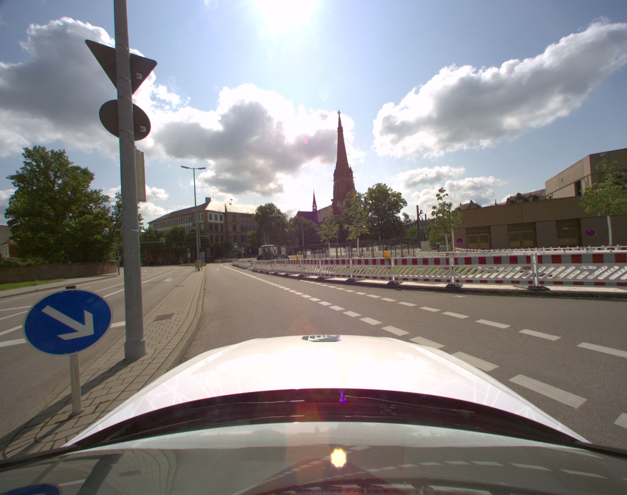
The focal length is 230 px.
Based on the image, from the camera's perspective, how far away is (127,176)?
12.1 ft

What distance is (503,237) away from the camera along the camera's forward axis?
2022 cm

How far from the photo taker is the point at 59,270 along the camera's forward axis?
34.6 meters

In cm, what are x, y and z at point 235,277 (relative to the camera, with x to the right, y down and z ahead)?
(-591, 224, 1689)

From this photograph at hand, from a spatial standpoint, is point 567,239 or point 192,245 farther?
point 192,245

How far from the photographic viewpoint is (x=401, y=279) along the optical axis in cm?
933

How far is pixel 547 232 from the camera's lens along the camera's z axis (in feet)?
61.8

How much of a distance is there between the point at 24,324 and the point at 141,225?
1827 inches

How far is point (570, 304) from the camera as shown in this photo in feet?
17.5

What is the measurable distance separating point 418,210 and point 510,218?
504 inches

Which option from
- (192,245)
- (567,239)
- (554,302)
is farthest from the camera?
(192,245)

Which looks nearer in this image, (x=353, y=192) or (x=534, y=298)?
(x=534, y=298)

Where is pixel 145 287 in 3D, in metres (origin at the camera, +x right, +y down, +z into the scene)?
(-10.59, 2.53, 14.41)

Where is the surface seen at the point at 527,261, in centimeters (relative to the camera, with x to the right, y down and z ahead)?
(637, 46, 714)

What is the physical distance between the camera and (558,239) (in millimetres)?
18754

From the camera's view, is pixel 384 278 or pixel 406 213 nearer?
pixel 384 278

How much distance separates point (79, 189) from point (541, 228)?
65187 mm

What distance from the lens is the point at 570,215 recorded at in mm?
18151

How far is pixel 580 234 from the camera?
18.1 m

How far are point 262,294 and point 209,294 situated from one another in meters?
2.46

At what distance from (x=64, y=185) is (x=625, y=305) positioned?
6203 centimetres

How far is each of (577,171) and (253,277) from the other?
27448mm

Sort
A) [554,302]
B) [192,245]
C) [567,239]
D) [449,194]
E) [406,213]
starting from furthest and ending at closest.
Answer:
1. [192,245]
2. [406,213]
3. [567,239]
4. [449,194]
5. [554,302]
